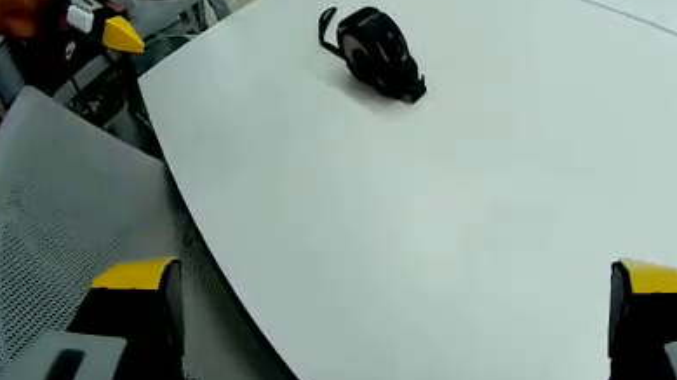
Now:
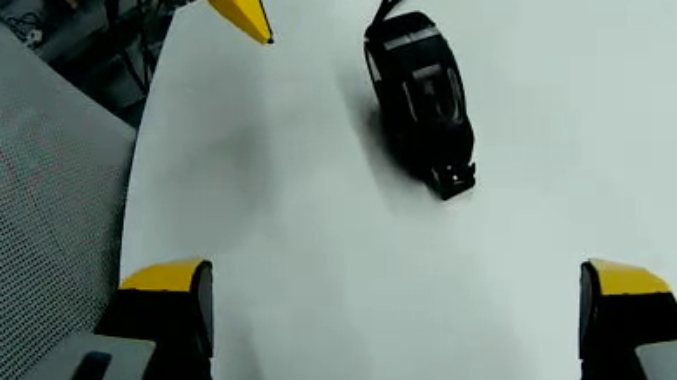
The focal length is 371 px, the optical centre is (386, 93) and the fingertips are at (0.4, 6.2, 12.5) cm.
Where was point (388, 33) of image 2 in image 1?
[358, 19]
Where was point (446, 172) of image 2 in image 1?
[409, 86]
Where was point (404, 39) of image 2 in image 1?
[367, 19]
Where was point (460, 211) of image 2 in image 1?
[424, 105]
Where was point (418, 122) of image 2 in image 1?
[390, 62]
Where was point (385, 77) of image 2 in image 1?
[364, 43]
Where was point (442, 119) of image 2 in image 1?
[398, 58]
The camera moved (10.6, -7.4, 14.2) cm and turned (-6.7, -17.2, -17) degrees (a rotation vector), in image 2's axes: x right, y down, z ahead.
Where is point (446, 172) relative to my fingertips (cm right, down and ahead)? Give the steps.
Match in image 1: (409, 86)
Lens distortion: small
With the camera's turn undone = (409, 86) rotated by (6.7, 17.2, 17) degrees = (534, 66)
Disparity in y = 66 - 172 = -106 px
Pixels from centre = 66 - 93 = -27 px
Depth = (focal length · move down - pixels from centre · move ahead) / disparity = (371 · (-7.4) - (-27) · 14.2) / (-106) = (-2745.4 - (-383.4)) / (-106) = -2362 / (-106) = 22.3 cm
Right of the camera ≈ 3.7 cm
Down from the camera ≈ 4.9 cm
Offset = (right, down, depth) - fingertips = (3.7, 4.9, 22.3) - (0.4, 6.2, 12.5) = (3.3, -1.3, 9.8) cm
Would closing now pinch that exact spot? no
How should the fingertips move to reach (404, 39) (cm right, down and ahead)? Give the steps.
Match in image 1: (367, 19)
Lens distortion: small
With the camera's turn undone = (367, 19) rotated by (6.7, 17.2, 17) degrees = (511, -16)
Disparity in x = 511 - 404 = 107 px
Pixels from centre = 511 - 386 = 125 px
Depth = (focal length · move right - pixels from centre · move ahead) / disparity = (371 · 10.6 - 125 · 14.2) / 107 = (3932.6 - 1775) / 107 = 2157.6 / 107 = 20.2 cm
Right of the camera = (x - centre x) · depth / focal length = (404 - 386) · 20.2 / 371 = 1.0 cm
Down from the camera = (y - centre y) · depth / focal length = (39 - 93) · 20.2 / 371 = -2.9 cm
Offset = (right, down, depth) - fingertips = (1.0, -2.9, 20.2) - (0.4, 6.2, 12.5) = (0.6, -9.1, 7.7) cm
Would closing now pinch that exact spot? no
